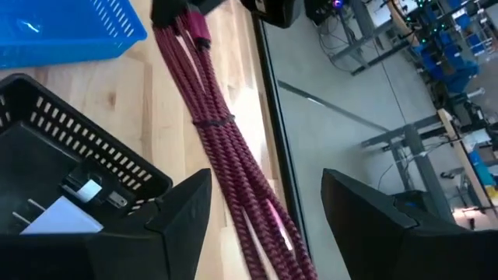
[request] State the lateral offset of the black basket @ (50,137) with respect to the gripper tips.
[reply] 19.4 cm left
[request] Teleop check — nudging the hand 24 cm forward, would it still be short of the black basket @ (50,137)?
[reply] nope
